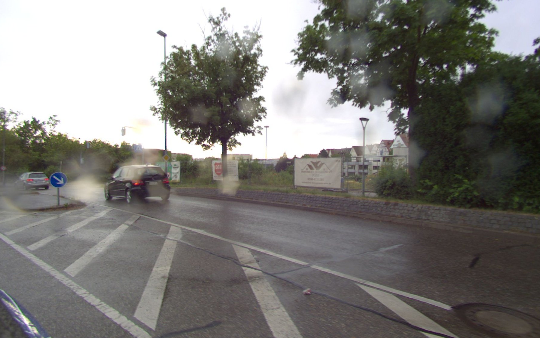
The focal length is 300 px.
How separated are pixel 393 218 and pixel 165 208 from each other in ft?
24.3

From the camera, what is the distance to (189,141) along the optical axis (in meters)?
17.4

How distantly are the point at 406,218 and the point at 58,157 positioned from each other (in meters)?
55.1

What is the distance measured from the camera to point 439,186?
26.1 ft

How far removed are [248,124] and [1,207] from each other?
10550 mm

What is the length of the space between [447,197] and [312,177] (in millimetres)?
10911

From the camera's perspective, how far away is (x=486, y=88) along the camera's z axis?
7054 millimetres

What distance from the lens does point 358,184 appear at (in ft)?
80.0

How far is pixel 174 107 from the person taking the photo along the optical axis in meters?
14.2

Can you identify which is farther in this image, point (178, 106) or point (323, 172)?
point (323, 172)

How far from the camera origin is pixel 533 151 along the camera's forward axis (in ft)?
21.8

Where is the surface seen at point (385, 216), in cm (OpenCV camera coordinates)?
(298, 119, 791)

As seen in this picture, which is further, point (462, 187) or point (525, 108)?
point (462, 187)

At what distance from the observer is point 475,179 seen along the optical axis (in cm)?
730

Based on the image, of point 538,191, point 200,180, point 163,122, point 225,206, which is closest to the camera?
point 538,191

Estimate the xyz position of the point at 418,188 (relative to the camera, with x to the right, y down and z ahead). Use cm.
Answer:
(421, 53, 870)

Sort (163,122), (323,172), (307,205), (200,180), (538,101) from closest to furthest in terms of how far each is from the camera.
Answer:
(538,101) → (307,205) → (163,122) → (323,172) → (200,180)

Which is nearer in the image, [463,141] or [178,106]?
[463,141]

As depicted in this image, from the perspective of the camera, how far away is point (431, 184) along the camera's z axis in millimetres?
8341

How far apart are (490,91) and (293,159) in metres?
13.4

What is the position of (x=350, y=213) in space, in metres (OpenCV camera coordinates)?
(2.27, 1.22, 8.61)

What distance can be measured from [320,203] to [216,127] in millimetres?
7220

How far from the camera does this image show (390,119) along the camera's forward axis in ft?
37.6
